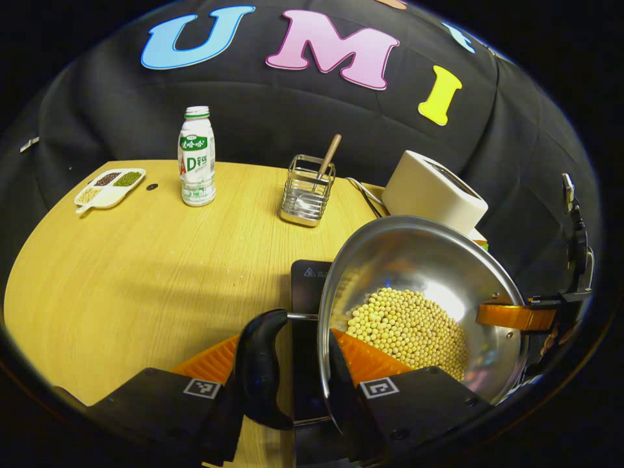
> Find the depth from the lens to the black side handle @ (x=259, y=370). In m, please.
0.077
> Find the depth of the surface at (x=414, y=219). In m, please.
0.211
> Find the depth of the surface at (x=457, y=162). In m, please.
0.665
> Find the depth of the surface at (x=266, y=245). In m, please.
0.307
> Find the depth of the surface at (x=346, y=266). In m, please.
0.163
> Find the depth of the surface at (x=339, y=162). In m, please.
0.615
